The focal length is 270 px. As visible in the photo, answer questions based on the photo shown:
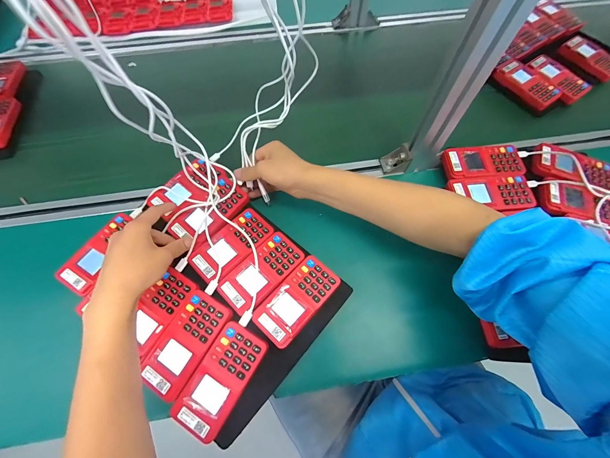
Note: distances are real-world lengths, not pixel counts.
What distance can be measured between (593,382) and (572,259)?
0.094 metres

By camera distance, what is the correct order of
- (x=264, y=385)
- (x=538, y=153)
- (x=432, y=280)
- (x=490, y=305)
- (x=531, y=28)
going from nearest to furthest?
(x=490, y=305) → (x=264, y=385) → (x=432, y=280) → (x=538, y=153) → (x=531, y=28)

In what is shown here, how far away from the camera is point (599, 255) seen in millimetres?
223

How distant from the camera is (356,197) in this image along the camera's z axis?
0.352m

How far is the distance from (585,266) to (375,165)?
31.8 cm

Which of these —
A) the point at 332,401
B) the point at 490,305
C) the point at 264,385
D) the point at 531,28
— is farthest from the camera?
the point at 531,28

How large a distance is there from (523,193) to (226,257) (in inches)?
17.98

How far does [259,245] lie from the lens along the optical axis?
1.277 feet

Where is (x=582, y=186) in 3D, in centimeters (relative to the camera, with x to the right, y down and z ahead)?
(40.5, -6.1, 38.7)

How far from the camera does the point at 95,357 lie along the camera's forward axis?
0.794 ft

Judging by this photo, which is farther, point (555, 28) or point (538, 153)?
point (555, 28)

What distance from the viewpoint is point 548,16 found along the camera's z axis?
1.943 ft

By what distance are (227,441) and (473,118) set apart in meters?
0.800

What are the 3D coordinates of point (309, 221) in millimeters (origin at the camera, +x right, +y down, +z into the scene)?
(8, -12, 451)

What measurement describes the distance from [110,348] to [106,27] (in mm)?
739

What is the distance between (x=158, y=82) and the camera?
637 mm

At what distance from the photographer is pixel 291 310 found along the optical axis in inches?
13.75

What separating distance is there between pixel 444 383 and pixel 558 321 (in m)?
0.320

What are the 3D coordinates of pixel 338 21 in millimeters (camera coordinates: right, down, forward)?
(81, -503, 643)

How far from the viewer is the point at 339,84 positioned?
2.422 feet

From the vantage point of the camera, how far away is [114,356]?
0.251 meters

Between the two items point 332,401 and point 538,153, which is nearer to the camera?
point 538,153
